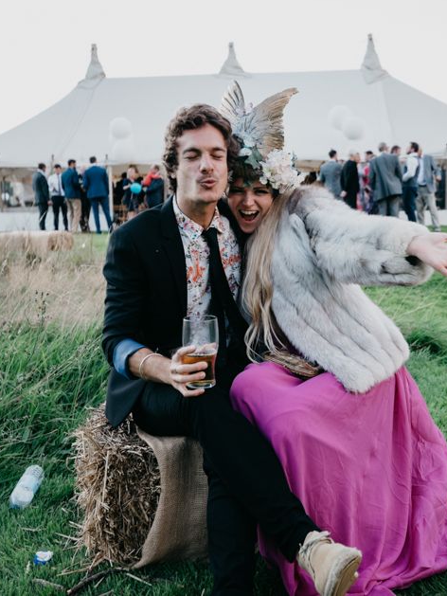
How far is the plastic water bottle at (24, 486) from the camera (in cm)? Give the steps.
Opposite edges: (38, 465), (15, 508)
Actual size ≈ 24.9 cm
Size in the image = √((38 − 15)² + (508 − 465)²) = 49 px
Focal length ≈ 610 px
Distance = focal length × actual size / size in the image = 610 × 24.9 / 49 = 310.0 cm
